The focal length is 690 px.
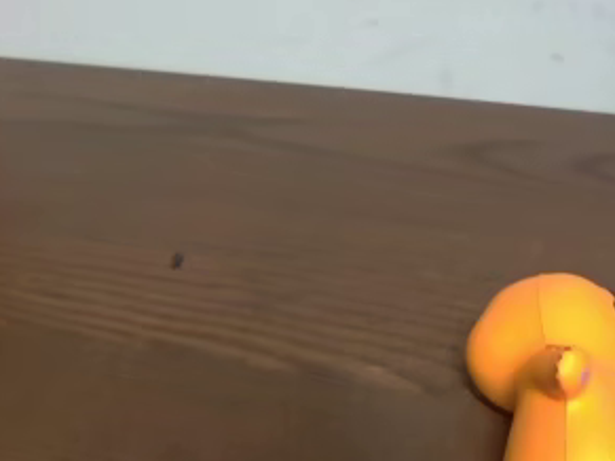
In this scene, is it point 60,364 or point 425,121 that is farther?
point 425,121

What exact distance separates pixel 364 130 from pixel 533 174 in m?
0.139

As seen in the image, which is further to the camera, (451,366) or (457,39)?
(457,39)

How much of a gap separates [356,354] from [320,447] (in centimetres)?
6.1

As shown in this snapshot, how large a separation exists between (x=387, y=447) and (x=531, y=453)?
7.4 cm

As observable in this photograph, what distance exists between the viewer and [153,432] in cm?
30.2

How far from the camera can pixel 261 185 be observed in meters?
0.484

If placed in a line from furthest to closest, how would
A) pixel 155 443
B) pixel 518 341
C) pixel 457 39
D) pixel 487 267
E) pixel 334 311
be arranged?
pixel 457 39 > pixel 487 267 > pixel 334 311 > pixel 155 443 > pixel 518 341

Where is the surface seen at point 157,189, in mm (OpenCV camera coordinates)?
(-102, -28, 484)

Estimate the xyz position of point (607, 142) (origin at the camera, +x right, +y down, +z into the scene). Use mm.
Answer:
(236, -69, 530)

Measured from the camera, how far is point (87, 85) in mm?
639

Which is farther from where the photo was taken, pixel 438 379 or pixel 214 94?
pixel 214 94

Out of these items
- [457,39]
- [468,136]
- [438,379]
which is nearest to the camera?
[438,379]

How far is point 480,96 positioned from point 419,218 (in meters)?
0.202

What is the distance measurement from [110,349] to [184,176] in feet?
0.586

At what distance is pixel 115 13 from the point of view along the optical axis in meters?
0.650

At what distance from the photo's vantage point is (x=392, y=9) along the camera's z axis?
0.580 metres

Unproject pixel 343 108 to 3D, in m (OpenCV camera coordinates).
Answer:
(0.031, -0.102, 0.587)

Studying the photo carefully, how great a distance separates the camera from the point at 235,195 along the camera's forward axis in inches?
18.63

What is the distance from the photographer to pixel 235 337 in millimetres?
353

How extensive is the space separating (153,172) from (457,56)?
27.2 cm

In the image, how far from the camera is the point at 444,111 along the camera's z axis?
0.584 m

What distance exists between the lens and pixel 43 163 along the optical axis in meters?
0.516
